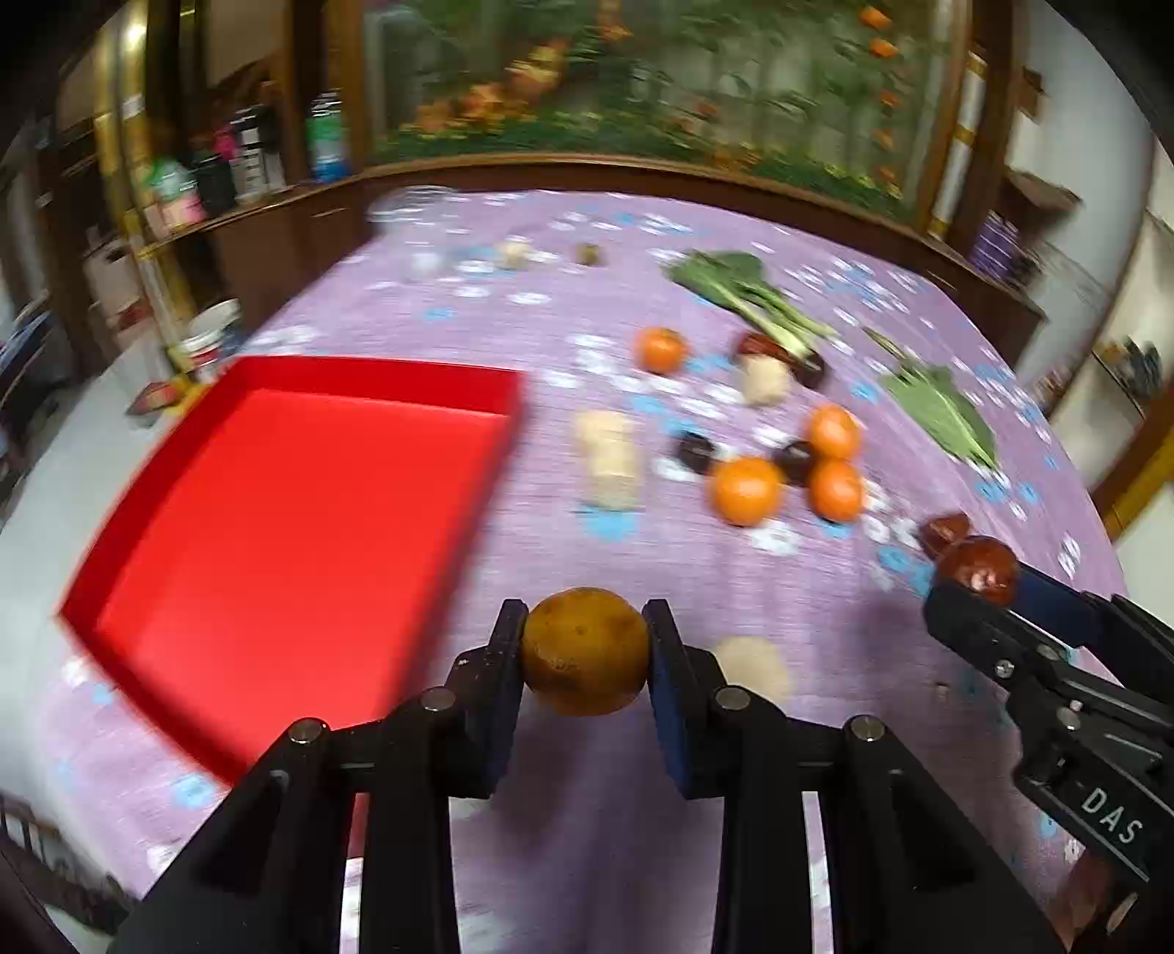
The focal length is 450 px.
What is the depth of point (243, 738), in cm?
13.0
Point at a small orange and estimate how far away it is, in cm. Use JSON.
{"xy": [743, 485], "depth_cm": 20.0}
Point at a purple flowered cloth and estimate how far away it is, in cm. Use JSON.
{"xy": [585, 853], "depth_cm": 12.2}
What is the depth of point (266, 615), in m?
0.168
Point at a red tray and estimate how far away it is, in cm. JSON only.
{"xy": [266, 577], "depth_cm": 18.0}
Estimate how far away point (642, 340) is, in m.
0.283
